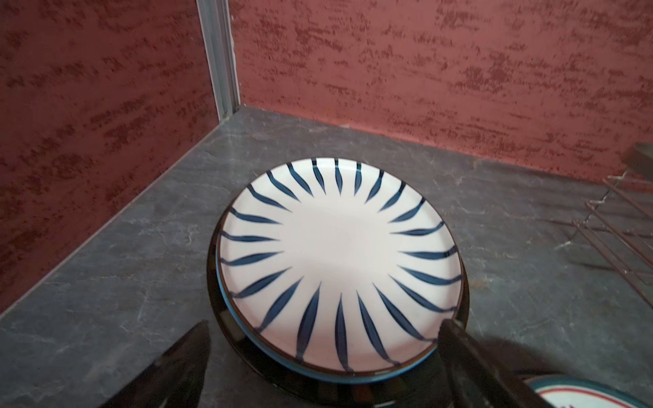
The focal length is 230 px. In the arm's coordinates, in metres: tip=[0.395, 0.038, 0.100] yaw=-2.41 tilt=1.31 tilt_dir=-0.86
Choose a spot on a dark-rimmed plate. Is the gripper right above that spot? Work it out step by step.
Dark-rimmed plate: pixel (352, 390)
Where the gripper would land: (311, 373)
Gap right in the picture: about 0.026 m
Gap up in the picture: about -0.004 m
Picture right, in the arm's axes = (cos(yaw), sin(yaw)) = (cos(-2.41), sin(-2.41)) = (-0.744, -0.668)
Picture up, in the arm's axes = (-sin(yaw), cos(yaw)) = (0.668, -0.744)
Move = gap right * picture right + gap up * picture up = 0.026 * (-0.744, -0.668) + (-0.004) * (0.668, -0.744) = (-0.022, -0.014) m
Goal = tip + move = (0.395, 0.038) + (-0.022, -0.014) = (0.373, 0.024) m
Distance to move = sqrt((-0.022)^2 + (-0.014)^2) = 0.026 m
Lined up (within 0.02 m)? 0.026 >= 0.02, so no
